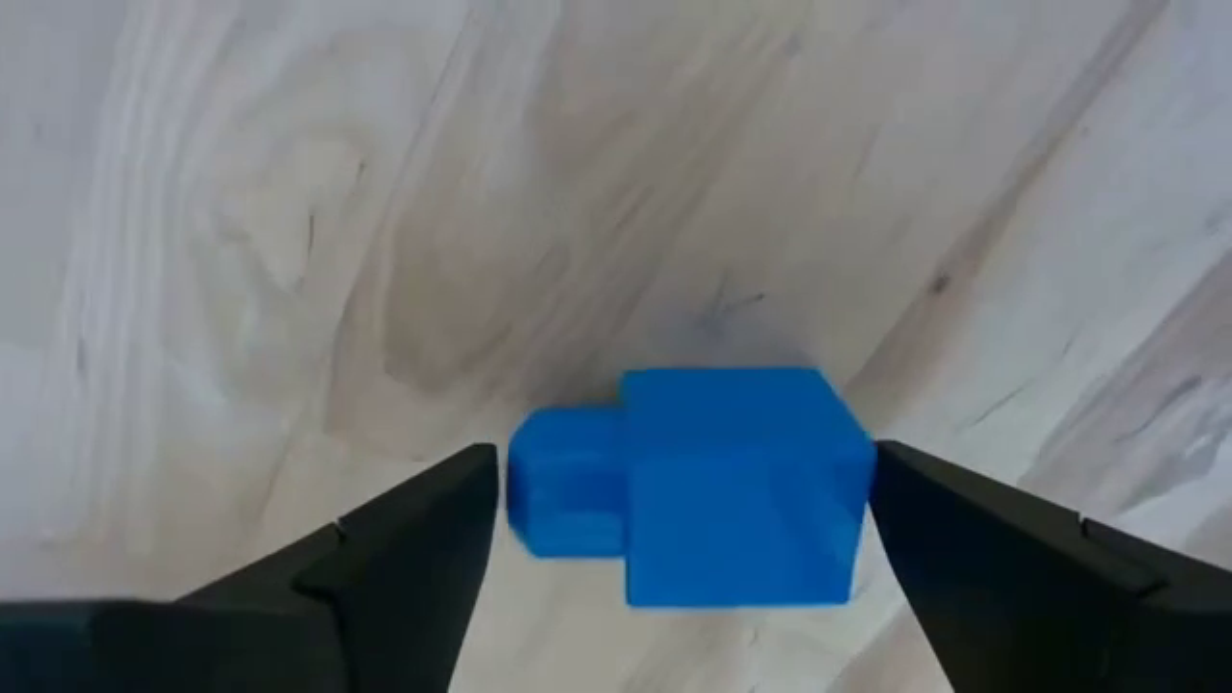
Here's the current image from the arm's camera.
Side to side, the width of the small blue brick at (703, 480) is about 5.8 cm.
The depth of the small blue brick at (703, 480) is 9.7 cm.
